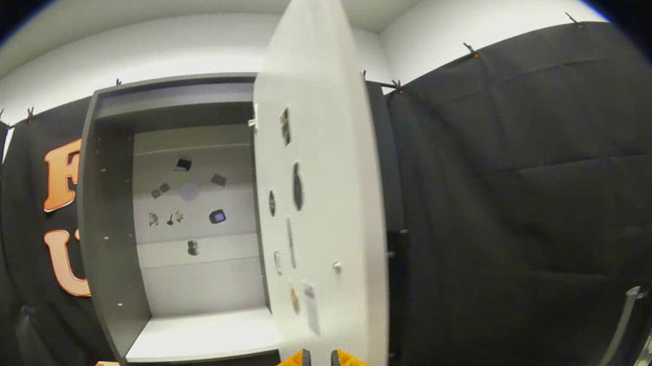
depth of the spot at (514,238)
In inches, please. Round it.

Somewhere near 28 inches.

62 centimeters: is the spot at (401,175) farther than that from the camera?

Yes.

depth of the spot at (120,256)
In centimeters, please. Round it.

I'd estimate 45 centimeters.

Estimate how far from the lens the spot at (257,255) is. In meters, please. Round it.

That's 0.67 meters.

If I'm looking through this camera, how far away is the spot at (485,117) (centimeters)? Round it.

That's 84 centimeters.

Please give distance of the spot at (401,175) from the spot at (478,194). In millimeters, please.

Straight line: 333 millimeters.

